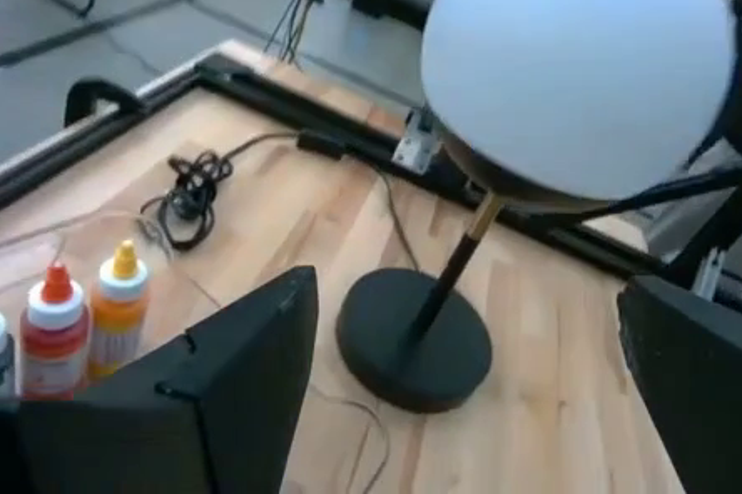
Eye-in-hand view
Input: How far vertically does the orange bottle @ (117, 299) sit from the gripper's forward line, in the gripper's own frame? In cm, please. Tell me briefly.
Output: Target offset 12.0 cm down.
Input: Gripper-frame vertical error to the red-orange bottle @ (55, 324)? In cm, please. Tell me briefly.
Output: 11.8 cm down in the wrist view.
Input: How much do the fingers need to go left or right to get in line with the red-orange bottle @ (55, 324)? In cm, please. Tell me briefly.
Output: Roughly 22.3 cm left.
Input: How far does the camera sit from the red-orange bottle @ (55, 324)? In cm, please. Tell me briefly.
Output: About 30.8 cm.
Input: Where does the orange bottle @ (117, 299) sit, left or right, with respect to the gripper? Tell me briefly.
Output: From what I can see, left.
